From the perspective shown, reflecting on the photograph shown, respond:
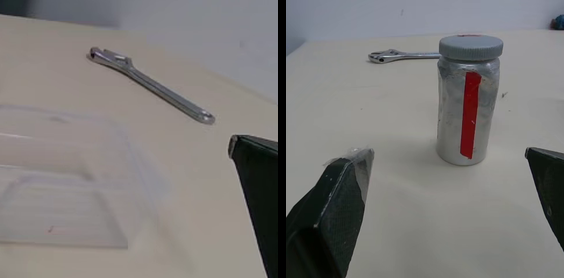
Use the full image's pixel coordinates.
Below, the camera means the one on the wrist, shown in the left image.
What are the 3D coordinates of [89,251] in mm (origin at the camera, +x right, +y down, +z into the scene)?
(-29, 65, 270)

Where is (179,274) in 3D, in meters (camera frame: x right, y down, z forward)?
(0.022, 0.077, 0.276)

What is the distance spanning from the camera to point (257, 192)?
0.321 ft

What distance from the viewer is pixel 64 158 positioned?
0.347 metres

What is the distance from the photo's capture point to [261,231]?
0.315 ft

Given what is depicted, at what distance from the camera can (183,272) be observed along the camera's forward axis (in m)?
0.280

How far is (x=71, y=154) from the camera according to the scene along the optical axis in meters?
0.354

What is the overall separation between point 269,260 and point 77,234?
0.190m

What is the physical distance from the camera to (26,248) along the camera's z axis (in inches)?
9.95

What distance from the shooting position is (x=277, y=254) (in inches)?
3.54

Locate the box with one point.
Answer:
[61, 177]

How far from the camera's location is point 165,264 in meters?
0.282
